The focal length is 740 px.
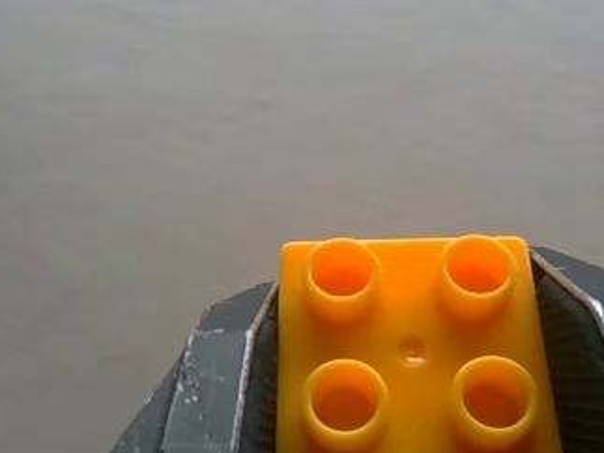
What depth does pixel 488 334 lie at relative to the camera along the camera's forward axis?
0.083m

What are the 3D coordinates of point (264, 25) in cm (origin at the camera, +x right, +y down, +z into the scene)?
(-0.9, -5.2, 19.4)

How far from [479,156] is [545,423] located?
9.2 cm

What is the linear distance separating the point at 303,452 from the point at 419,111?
0.109m

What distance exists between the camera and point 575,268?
3.28 inches

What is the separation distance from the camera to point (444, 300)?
84 millimetres

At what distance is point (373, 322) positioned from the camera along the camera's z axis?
8.5cm

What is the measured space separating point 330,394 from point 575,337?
0.086 feet

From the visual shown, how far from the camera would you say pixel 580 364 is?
72 millimetres

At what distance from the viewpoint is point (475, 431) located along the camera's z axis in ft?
0.238

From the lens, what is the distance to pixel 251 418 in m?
0.070

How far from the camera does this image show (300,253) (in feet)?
0.299

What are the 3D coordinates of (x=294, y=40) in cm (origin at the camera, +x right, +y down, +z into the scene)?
(-0.2, -4.7, 18.9)

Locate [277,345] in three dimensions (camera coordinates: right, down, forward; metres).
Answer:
(-0.003, 0.014, 0.086)

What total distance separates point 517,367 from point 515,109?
0.352 feet

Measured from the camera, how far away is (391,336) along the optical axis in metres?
0.084
